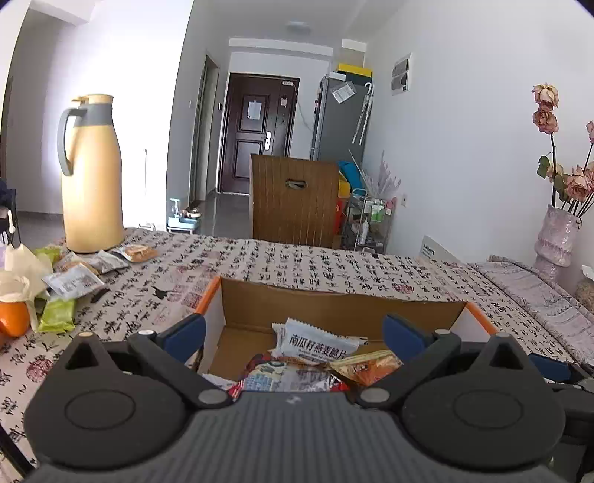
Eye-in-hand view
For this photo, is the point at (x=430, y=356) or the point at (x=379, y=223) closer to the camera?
The point at (x=430, y=356)
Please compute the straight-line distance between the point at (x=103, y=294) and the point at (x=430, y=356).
Around 1.4 ft
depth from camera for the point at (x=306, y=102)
Around 13.8 ft
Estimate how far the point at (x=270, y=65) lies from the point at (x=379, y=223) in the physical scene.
Around 11.8 ft
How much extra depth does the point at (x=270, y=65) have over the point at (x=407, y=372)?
Around 12.6 ft
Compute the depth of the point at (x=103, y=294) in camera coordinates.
Around 1.1 ft
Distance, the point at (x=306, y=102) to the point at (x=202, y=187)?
Around 7.3 ft
